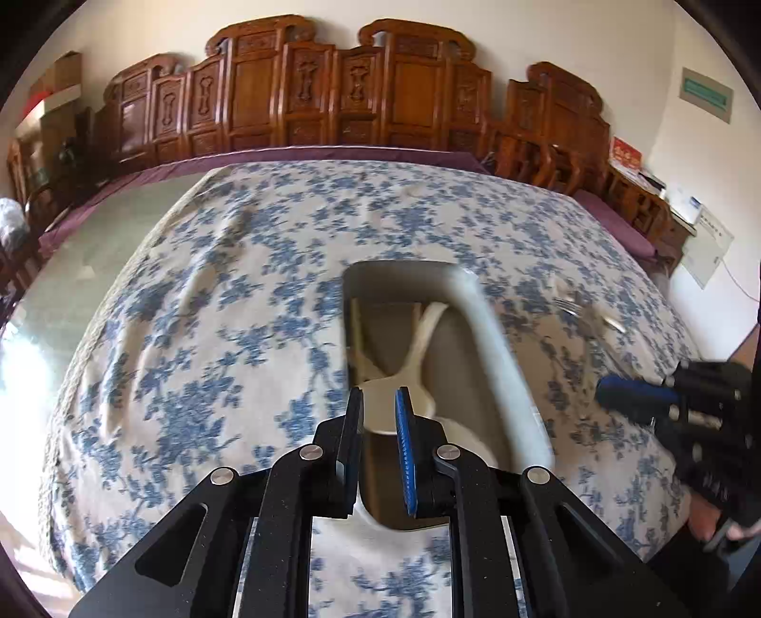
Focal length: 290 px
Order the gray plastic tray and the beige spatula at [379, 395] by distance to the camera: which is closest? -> The beige spatula
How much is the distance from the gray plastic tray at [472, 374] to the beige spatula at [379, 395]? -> 3.8 in
